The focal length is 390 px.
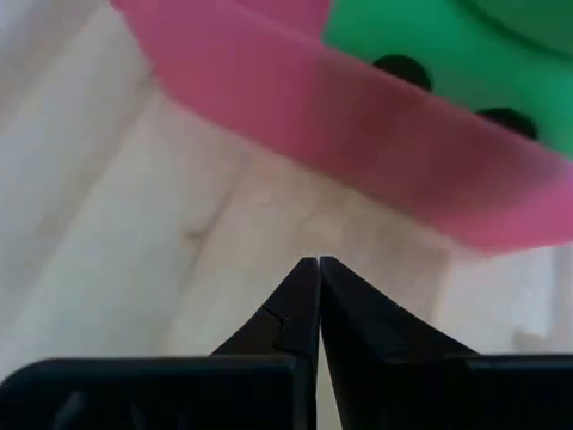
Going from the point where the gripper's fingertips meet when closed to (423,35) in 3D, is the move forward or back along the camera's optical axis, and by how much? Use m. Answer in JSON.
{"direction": "back", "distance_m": 0.018}

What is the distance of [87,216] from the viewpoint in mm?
141

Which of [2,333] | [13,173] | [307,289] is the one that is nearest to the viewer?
[307,289]

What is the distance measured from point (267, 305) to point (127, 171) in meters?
0.099

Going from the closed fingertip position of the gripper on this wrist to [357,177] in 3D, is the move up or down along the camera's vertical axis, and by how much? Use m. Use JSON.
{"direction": "up", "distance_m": 0.032}

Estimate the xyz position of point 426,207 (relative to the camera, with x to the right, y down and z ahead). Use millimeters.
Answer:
(51, -3, 141)

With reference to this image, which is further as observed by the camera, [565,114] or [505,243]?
[505,243]

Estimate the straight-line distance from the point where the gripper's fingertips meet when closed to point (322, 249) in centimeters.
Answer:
3.8

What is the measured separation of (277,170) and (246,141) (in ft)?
0.059

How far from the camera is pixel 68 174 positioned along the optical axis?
0.146 metres

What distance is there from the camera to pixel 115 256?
0.136 meters

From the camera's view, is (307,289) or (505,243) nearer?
(307,289)

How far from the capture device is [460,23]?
0.087 metres

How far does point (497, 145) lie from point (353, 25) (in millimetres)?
46

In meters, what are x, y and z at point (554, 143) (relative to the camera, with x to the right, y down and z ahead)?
(0.066, -0.017, 0.094)

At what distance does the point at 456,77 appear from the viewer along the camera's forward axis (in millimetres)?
93

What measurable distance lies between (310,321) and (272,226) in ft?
0.265

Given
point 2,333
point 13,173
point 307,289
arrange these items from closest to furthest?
point 307,289 → point 2,333 → point 13,173

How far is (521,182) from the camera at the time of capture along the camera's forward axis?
4.02 inches

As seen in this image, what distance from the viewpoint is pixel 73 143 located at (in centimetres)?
15.1

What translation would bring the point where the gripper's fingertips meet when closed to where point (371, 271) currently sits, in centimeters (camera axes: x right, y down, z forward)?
(2.1, 0.3, 3.7)

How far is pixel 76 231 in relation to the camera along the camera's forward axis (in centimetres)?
13.8

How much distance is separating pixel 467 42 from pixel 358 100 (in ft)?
0.094

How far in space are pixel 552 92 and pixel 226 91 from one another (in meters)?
0.093

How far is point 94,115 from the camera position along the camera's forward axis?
15.6cm

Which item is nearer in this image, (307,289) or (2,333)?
(307,289)

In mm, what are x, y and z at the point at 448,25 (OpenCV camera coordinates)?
(37, -43, 88)
